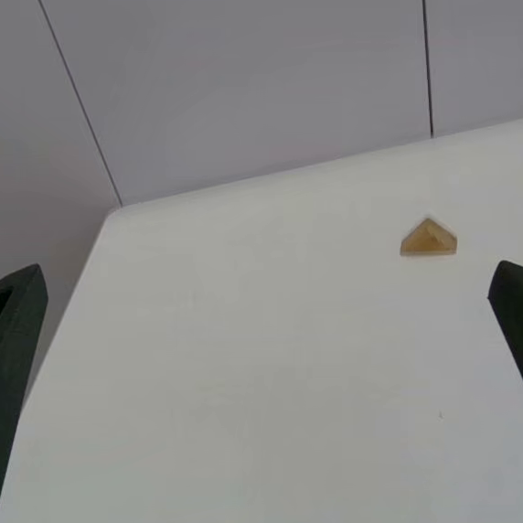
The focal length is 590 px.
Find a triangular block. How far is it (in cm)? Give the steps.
Pixel: (429, 238)
Edge pixels: (405, 237), (454, 235)
Size in the image = √((454 − 405)² + (237 − 235)²) = 49 px
Physical size ≈ 4.1 cm
Depth = focal length × physical size / size in the image = 590 × 4.1 / 49 = 49.4 cm
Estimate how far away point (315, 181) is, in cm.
69.6
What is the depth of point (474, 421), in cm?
37.0
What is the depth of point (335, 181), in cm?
68.3
